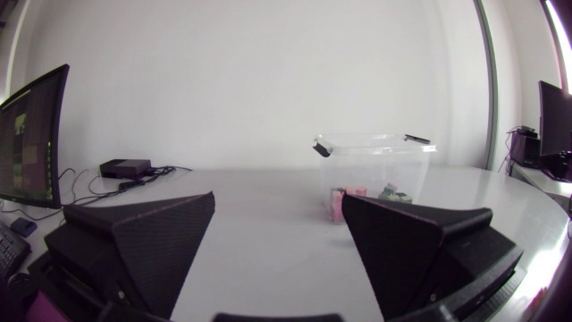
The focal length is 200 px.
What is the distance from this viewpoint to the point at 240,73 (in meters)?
0.74

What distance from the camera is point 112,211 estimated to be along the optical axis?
46mm

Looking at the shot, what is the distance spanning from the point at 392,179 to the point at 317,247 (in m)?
0.21

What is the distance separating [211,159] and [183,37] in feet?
1.77

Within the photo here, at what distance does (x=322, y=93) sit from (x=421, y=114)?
52.3 centimetres

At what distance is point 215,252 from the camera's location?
321 mm

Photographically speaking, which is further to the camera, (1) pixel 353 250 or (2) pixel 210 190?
(2) pixel 210 190

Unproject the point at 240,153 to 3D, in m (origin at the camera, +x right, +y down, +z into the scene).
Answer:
(-0.147, 0.030, 0.803)

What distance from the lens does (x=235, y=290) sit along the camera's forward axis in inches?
9.33

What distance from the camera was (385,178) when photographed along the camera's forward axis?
1.258ft

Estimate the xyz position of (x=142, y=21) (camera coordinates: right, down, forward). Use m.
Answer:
(-0.641, -0.588, 0.668)

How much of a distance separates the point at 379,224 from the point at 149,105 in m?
0.93

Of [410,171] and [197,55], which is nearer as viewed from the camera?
[410,171]

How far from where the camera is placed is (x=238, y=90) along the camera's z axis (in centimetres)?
75.7

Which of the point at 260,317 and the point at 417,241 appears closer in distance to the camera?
the point at 417,241

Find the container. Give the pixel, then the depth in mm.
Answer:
[374,174], 378 mm

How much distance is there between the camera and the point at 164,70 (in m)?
0.72

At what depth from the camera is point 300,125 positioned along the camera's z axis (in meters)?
0.79
